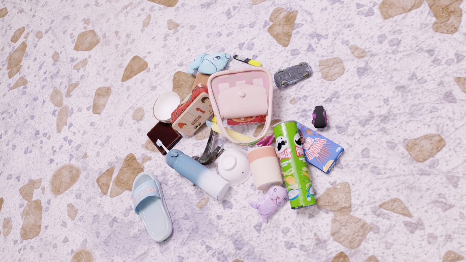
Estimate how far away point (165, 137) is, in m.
1.181
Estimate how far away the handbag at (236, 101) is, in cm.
98.8
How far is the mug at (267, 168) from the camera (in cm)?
95.9
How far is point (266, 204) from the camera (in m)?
0.912
